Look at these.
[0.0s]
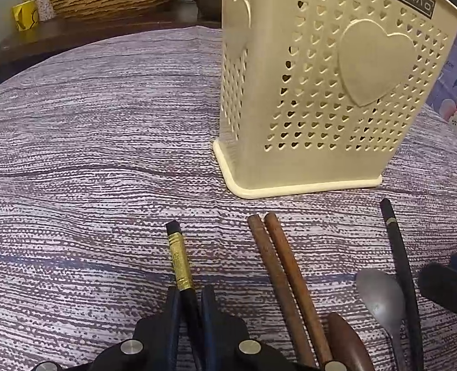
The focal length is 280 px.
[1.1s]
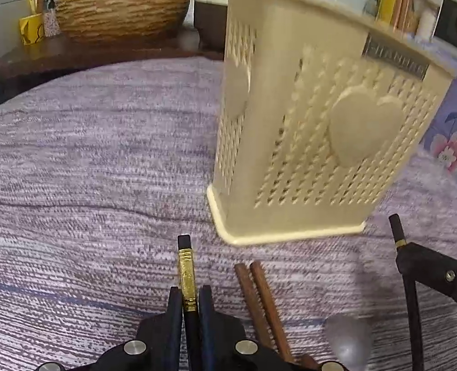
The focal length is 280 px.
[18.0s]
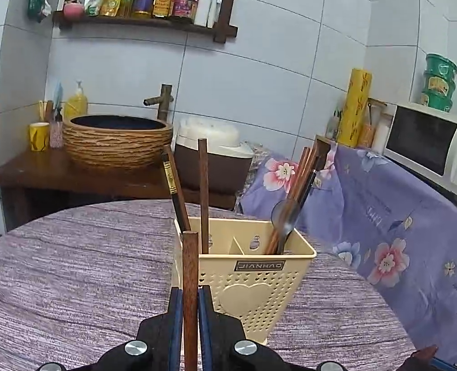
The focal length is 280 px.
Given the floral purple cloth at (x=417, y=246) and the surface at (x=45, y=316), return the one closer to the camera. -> Between the floral purple cloth at (x=417, y=246) and the surface at (x=45, y=316), the lens is nearest to the surface at (x=45, y=316).
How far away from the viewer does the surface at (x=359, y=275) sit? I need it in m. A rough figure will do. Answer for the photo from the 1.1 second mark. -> The depth of the surface at (x=359, y=275) is 0.18 m.
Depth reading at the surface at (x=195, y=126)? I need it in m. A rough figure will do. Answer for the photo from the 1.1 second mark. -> In camera coordinates, the surface at (x=195, y=126) has a depth of 0.30 m.
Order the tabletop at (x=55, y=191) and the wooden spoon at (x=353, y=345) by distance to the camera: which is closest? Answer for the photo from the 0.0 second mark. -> Out of the tabletop at (x=55, y=191) and the wooden spoon at (x=353, y=345), closest to the camera is the wooden spoon.
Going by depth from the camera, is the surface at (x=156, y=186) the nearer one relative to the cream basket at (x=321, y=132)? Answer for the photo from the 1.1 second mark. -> no
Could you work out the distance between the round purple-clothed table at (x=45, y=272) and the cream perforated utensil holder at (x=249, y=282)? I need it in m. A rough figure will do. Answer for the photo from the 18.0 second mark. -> Between the round purple-clothed table at (x=45, y=272) and the cream perforated utensil holder at (x=249, y=282), the distance is 0.31 m.
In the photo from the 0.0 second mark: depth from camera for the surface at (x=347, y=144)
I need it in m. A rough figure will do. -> Seen from the camera, the surface at (x=347, y=144) lies at a depth of 0.16 m.
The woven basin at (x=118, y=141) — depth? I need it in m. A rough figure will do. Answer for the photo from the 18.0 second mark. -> From where the picture was taken, the woven basin at (x=118, y=141) is about 0.74 m away.
